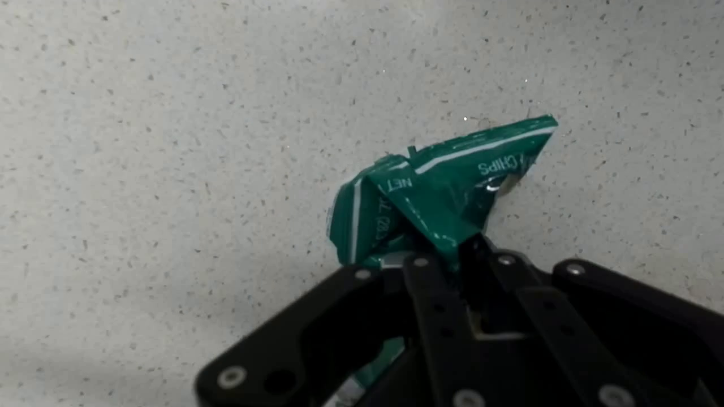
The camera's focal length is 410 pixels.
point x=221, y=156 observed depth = 0.201 m.
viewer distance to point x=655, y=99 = 0.212 m.
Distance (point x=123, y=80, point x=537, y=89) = 0.198 m.
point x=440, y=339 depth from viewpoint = 0.087 m.
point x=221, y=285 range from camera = 0.211 m.
